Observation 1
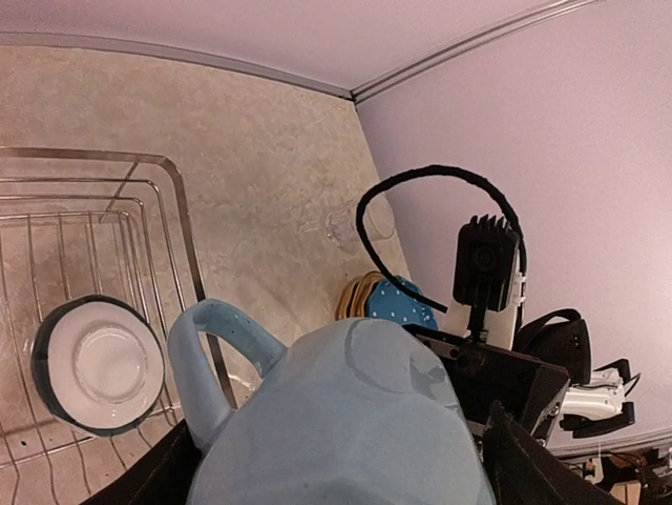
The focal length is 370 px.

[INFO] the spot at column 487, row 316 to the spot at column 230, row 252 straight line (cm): 31.9
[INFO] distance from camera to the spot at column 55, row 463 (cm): 21.6
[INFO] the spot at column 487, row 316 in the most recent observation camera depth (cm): 21.7
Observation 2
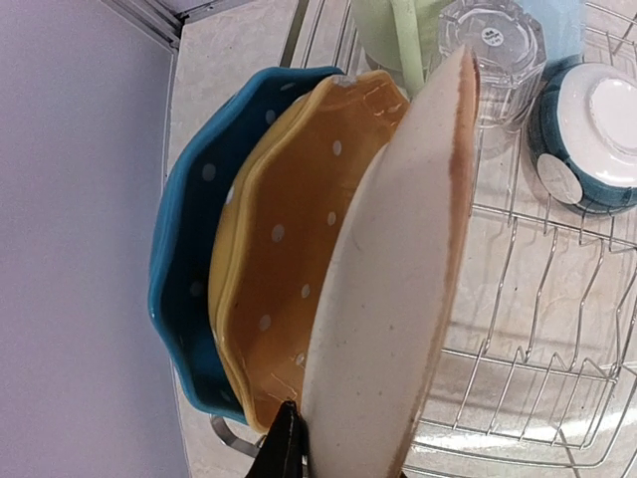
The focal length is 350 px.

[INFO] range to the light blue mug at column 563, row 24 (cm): 15.3
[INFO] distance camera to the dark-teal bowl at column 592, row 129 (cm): 16.1
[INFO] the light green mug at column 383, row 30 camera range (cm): 19.8
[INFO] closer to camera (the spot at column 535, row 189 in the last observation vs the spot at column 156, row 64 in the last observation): spot at column 535, row 189 in the last observation
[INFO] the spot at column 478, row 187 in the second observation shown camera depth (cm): 26.5
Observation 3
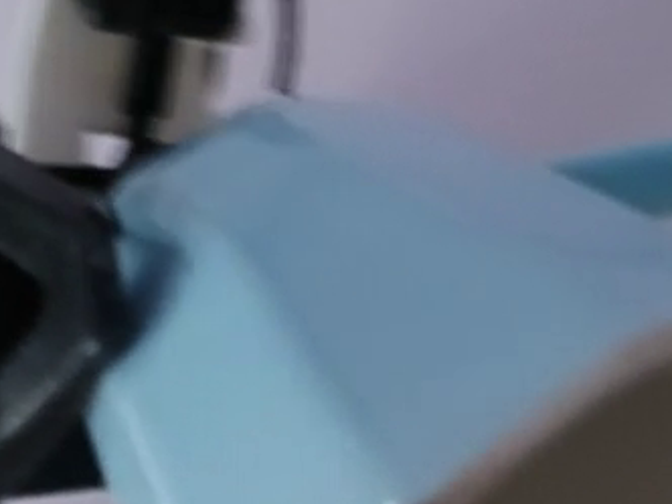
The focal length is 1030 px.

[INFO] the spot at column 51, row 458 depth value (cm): 18.2
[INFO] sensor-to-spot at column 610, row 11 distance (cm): 58.9
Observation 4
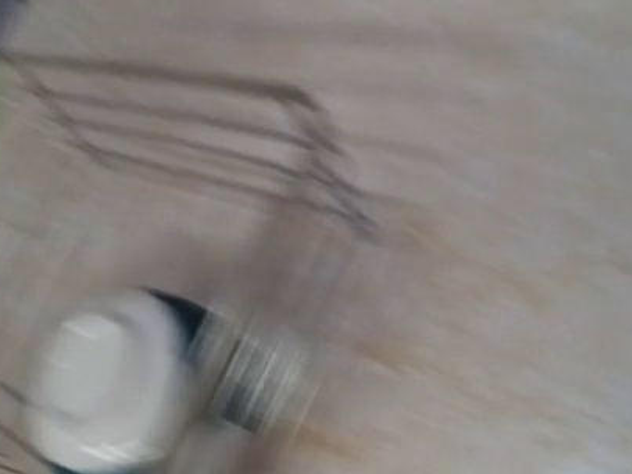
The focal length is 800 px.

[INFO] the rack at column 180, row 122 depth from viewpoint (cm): 55.2
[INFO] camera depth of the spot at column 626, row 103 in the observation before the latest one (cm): 59.5
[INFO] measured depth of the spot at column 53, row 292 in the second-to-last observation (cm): 13.2
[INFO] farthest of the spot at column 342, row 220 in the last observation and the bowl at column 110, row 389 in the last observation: spot at column 342, row 220 in the last observation
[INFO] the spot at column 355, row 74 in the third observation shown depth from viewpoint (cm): 59.3
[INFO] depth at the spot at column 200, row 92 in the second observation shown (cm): 34.8
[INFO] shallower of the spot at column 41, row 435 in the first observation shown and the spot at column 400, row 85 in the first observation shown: spot at column 41, row 435 in the first observation shown
